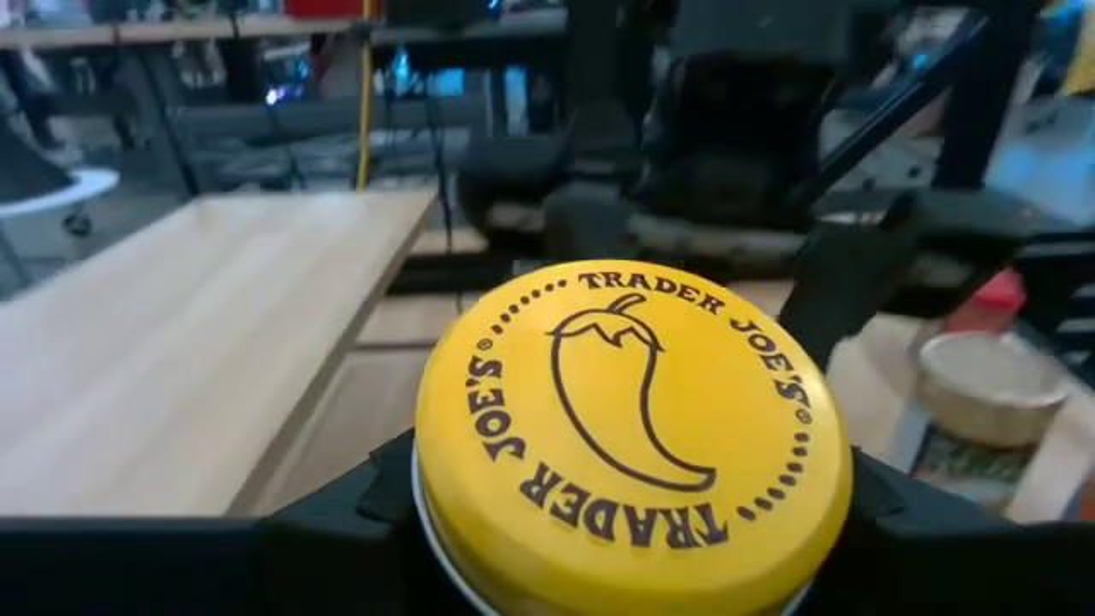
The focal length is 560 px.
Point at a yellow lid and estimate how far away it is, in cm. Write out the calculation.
Position in the image: (637, 456)
Opposite edges: (418, 438), (846, 438)
Span in the image = 846 - 418 = 428 px
Physical span ≈ 4.6 cm
Depth = focal length · physical span / span in the image = 560 · 4.6 / 428 = 6.0 cm
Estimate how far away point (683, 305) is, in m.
0.069
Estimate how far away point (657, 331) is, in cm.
6.6
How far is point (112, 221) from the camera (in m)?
3.104
